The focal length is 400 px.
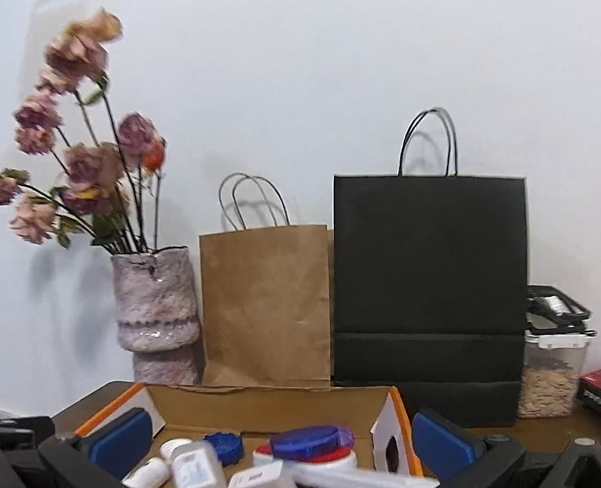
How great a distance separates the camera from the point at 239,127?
0.64 metres

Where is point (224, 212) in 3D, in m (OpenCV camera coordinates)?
(-0.122, -0.053, 0.644)

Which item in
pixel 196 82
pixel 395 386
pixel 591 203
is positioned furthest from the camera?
pixel 196 82

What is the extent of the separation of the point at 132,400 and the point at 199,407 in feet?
0.29

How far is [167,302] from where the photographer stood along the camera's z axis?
0.55 m

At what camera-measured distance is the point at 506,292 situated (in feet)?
1.48

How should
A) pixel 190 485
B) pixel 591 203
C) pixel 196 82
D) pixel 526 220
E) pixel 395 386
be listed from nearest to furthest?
pixel 190 485, pixel 526 220, pixel 395 386, pixel 591 203, pixel 196 82

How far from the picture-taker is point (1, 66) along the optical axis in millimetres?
753

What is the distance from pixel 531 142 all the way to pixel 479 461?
61.4 cm

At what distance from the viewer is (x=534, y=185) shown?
54.7 centimetres

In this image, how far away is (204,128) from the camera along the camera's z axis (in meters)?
0.65

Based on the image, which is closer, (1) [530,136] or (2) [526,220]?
(2) [526,220]

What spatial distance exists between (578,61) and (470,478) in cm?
74.1

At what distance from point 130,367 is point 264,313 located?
336mm

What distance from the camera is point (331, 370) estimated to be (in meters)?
0.54

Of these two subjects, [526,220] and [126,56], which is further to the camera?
[126,56]

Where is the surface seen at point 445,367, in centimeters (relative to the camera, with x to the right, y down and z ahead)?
(18.7, 15.1, 46.8)

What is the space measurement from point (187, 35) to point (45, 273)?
562mm

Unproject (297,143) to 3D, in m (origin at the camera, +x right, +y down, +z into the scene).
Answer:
(-0.005, -0.159, 0.617)

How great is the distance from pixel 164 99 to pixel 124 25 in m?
0.22

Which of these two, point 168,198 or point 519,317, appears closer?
point 519,317

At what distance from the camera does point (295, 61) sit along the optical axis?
0.61 m

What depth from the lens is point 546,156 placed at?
1.772ft
